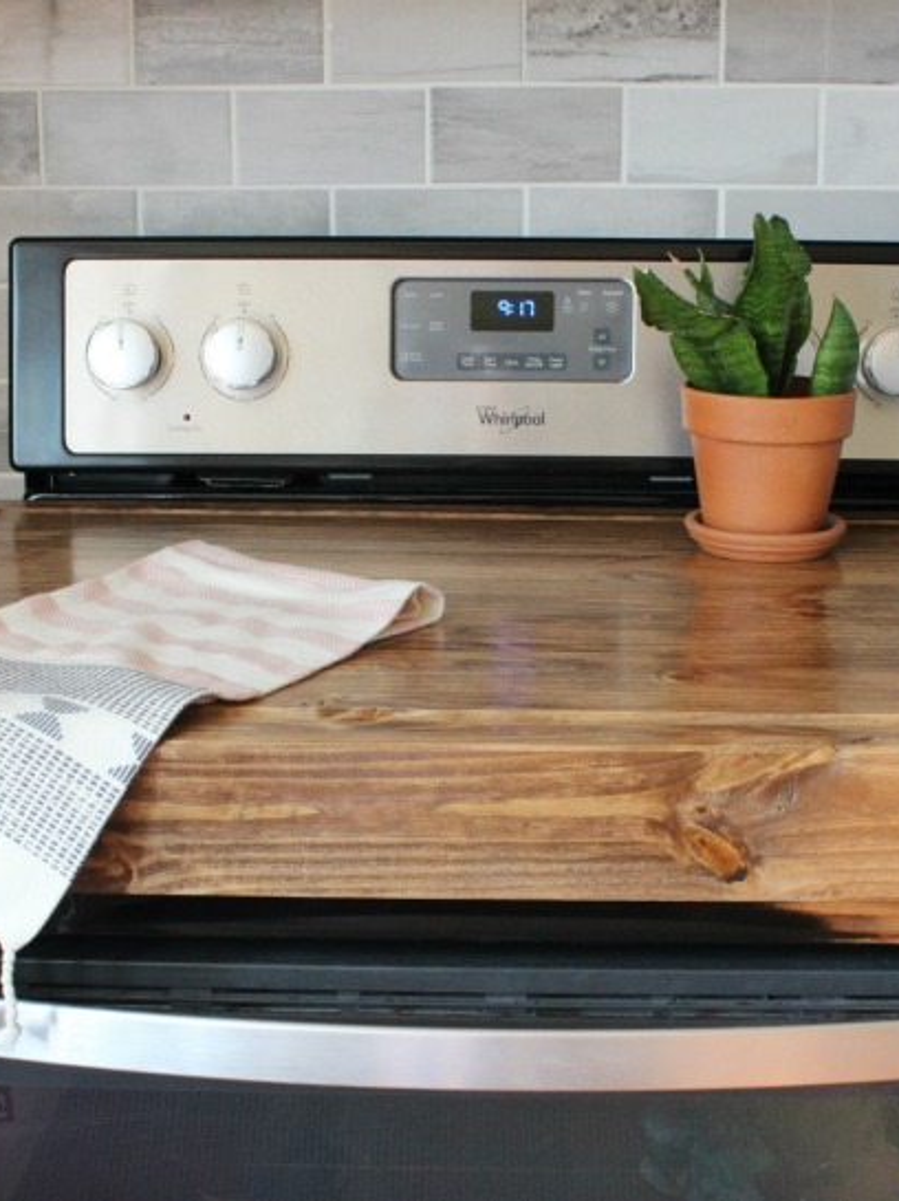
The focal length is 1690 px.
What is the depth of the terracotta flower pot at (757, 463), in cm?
107.9
